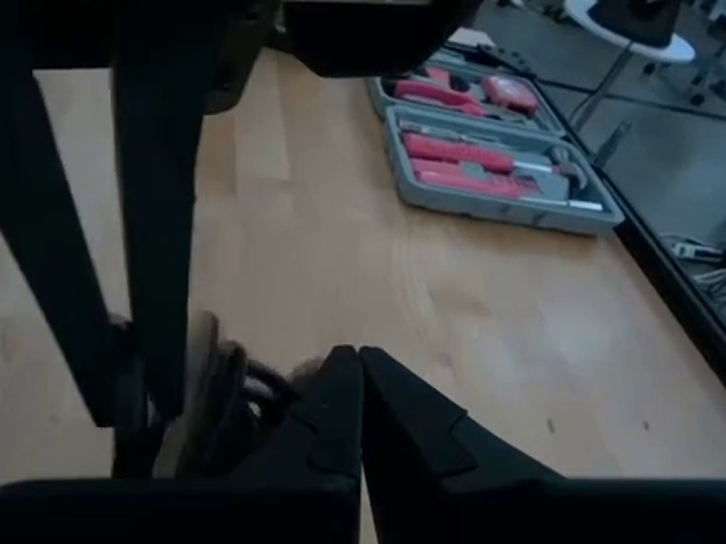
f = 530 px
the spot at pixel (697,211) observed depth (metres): 2.426
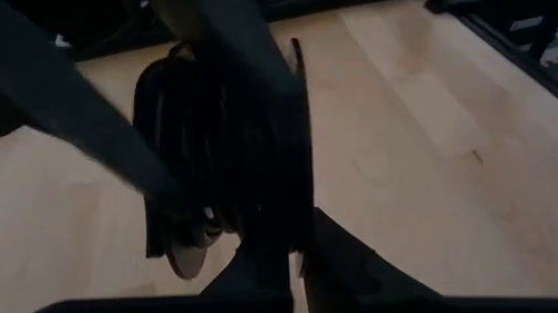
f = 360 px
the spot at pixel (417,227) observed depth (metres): 0.229
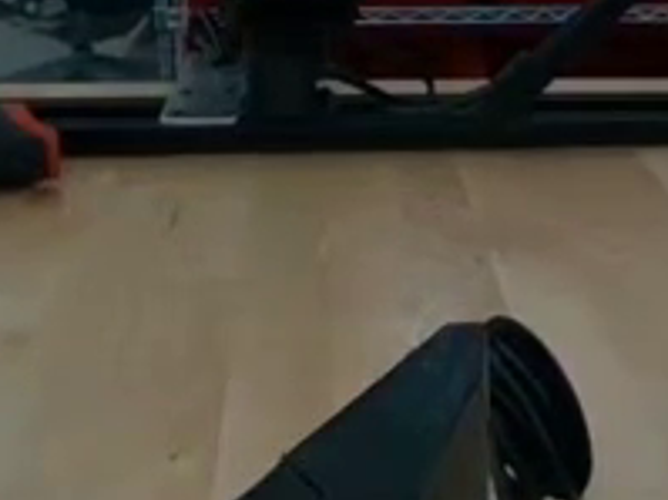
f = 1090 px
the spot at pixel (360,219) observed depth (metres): 0.636
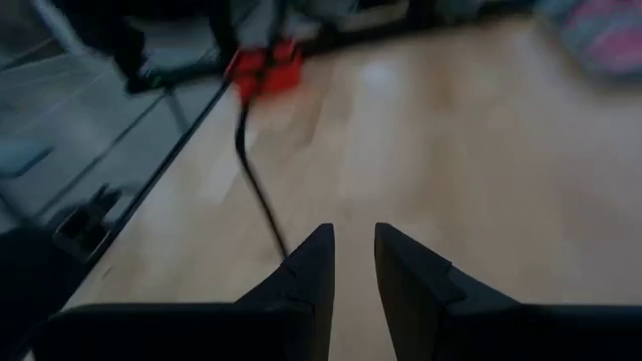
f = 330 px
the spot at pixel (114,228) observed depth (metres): 0.351
